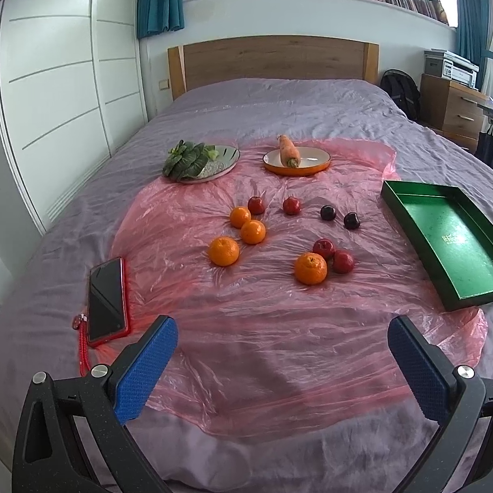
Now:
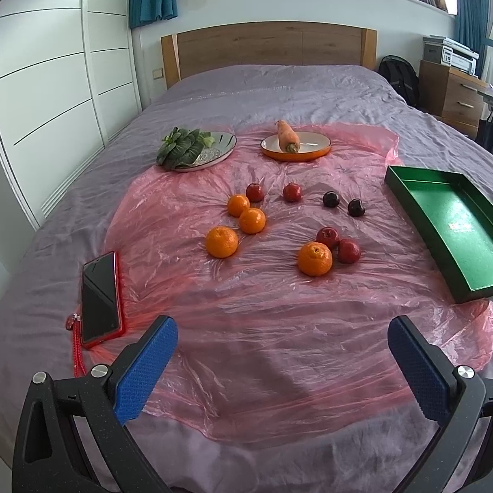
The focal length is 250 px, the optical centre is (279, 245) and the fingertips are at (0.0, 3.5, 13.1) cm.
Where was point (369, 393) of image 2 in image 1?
[358, 392]
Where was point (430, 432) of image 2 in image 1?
[418, 433]
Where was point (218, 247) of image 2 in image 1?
[220, 255]
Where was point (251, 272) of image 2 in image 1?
[250, 279]
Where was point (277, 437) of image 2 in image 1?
[270, 433]
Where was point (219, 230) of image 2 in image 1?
[222, 240]
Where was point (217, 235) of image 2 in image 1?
[220, 245]
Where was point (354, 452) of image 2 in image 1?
[343, 449]
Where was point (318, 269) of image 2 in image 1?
[313, 278]
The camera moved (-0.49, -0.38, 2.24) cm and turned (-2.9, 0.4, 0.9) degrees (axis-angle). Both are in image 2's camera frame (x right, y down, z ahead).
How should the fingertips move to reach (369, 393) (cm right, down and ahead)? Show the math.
In image 1: (358, 392)
Lens distortion: large, but it has little effect on this depth
Corrected for the turn = (358, 392) rotated by (2.9, -0.4, -0.9) degrees = (356, 374)
Shift in y = 374 − 393 = -19 px
Pixels from centre = 374 − 245 = 129 px
Depth = (focal length × move down − pixels from centre × move ahead) / shift = (250 × (-0.38) − 129 × 2.24) / (-19) = (-95 − 288.96) / (-19) = -383.96 / (-19) = 20.2 cm
Right of the camera ≈ 8.7 cm
Down from the camera ≈ 14.4 cm
From the fingertips = (right, down, depth) − fingertips = (8.7, 14.4, 20.2) − (0.0, 3.5, 13.1) = (8.7, 10.9, 7.1) cm
Between the fingers? no
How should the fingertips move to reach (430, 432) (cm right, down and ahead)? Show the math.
In image 1: (418, 433)
Lens distortion: too large to triangulate
Estimated depth ≈ 16.0 cm
Right of the camera ≈ 14.9 cm
Down from the camera ≈ 18.5 cm
From the fingertips = (right, down, depth) − fingertips = (14.9, 18.5, 16.0) − (0.0, 3.5, 13.1) = (14.9, 15.0, 2.9) cm
Between the fingers? no
